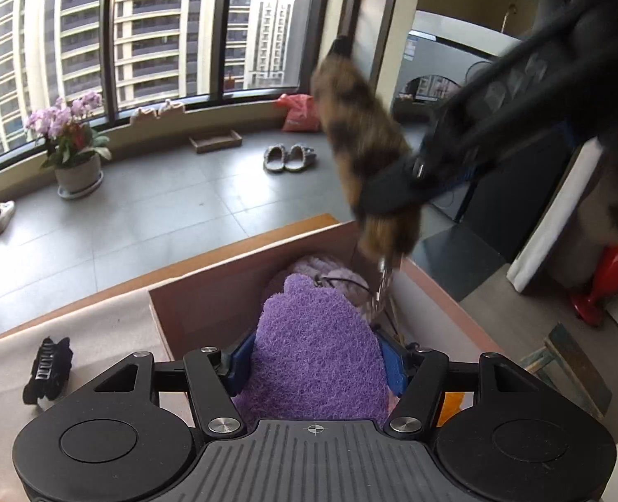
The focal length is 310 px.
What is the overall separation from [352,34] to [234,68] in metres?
0.792

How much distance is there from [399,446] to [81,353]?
0.261m

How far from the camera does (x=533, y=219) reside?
103.6 cm

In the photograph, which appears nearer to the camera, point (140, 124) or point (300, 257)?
point (300, 257)

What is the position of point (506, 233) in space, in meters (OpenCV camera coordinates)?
(0.879, -0.085, 1.179)

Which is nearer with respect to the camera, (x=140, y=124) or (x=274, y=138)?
(x=140, y=124)

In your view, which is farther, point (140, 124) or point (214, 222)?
point (140, 124)

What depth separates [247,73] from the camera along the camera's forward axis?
1.812 meters

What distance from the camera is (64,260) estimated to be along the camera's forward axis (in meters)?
0.934

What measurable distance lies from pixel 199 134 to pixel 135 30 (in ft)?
2.703

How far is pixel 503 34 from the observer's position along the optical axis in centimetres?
84.3

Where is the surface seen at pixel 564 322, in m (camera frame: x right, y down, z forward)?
(1.110, 0.298, 0.975)

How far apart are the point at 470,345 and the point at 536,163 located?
3.785 ft

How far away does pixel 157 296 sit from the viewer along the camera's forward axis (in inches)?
7.48

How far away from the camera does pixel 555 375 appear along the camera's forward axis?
2.270ft

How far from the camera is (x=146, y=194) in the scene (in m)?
1.289

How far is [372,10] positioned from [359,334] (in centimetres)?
197.6

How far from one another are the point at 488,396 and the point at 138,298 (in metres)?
0.272

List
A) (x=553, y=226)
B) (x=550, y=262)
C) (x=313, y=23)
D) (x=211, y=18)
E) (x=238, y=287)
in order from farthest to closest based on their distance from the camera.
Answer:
1. (x=313, y=23)
2. (x=211, y=18)
3. (x=550, y=262)
4. (x=553, y=226)
5. (x=238, y=287)

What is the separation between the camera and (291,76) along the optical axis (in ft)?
6.601

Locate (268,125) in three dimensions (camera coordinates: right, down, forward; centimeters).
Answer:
(-28.0, -87.3, 201.4)

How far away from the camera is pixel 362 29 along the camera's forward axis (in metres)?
1.522

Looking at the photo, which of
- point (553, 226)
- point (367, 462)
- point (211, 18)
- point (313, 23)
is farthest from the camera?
point (313, 23)
